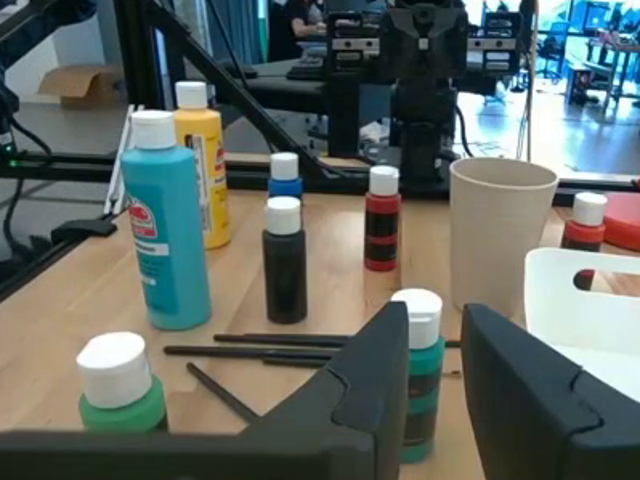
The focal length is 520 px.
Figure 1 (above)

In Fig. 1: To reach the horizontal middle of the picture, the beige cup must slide left.
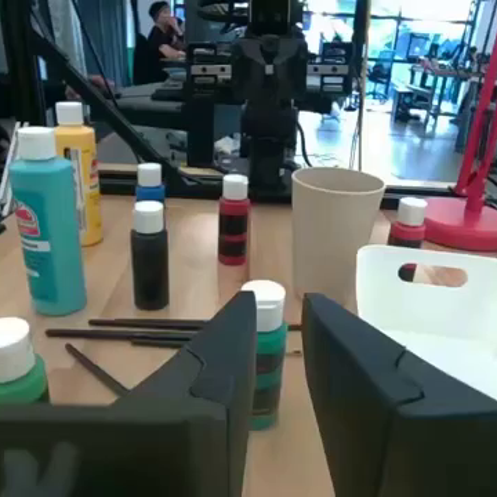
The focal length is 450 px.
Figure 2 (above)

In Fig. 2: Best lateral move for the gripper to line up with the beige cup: right.
